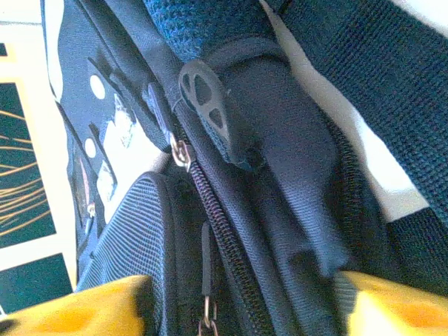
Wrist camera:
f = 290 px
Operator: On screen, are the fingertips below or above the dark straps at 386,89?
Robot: below
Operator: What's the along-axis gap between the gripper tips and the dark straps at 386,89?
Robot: approx. 15mm
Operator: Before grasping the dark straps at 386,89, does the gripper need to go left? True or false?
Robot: false
